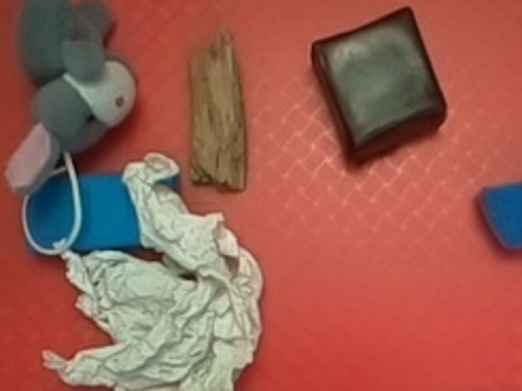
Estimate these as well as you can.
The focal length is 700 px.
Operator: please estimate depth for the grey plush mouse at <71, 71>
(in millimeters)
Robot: 276mm
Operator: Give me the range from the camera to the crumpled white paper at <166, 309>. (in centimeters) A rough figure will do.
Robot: 29cm
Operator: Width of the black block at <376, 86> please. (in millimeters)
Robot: 45mm
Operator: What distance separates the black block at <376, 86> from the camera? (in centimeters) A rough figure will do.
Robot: 28cm
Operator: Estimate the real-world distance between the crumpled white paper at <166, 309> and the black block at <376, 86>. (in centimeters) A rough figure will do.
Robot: 12cm
